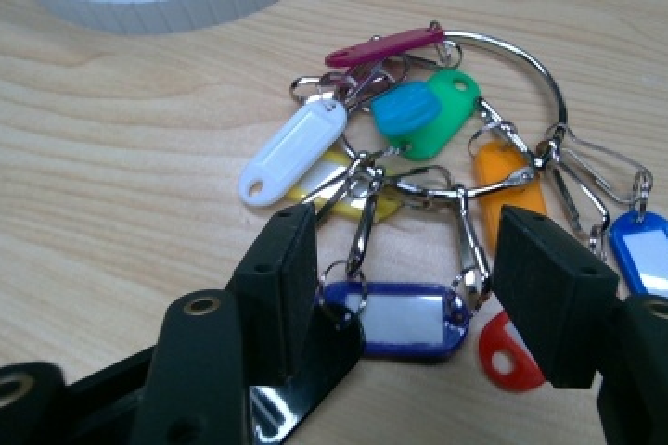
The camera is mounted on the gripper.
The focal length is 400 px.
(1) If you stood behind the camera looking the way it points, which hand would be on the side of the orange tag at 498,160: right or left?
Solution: right
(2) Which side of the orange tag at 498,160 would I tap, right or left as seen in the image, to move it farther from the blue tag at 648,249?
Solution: right
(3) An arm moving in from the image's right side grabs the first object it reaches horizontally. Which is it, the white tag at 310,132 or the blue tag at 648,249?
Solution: the blue tag
